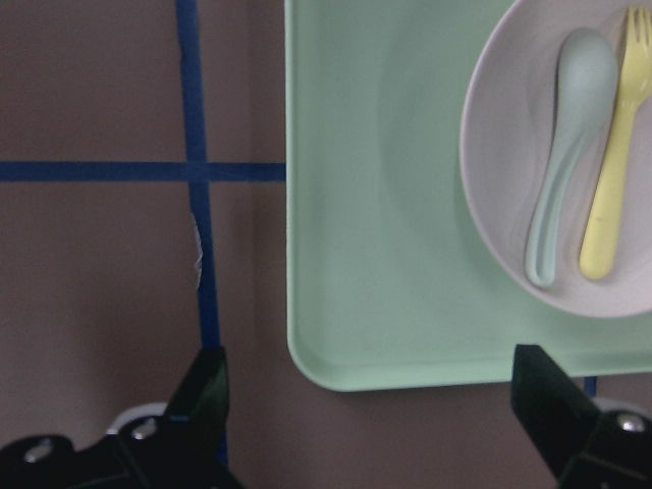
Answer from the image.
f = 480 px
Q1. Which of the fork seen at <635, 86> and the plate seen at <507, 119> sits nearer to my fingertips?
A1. the plate

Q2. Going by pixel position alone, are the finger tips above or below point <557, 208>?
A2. below

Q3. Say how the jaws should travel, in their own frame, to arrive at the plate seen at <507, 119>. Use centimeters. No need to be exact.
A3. 8 centimeters right, then 8 centimeters up, then 11 centimeters forward

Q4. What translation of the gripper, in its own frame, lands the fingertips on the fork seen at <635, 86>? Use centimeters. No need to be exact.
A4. 14 centimeters right, then 10 centimeters up, then 12 centimeters forward

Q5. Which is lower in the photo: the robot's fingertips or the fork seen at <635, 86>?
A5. the robot's fingertips

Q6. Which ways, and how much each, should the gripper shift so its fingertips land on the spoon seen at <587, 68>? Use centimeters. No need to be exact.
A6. 11 centimeters right, then 11 centimeters up, then 11 centimeters forward

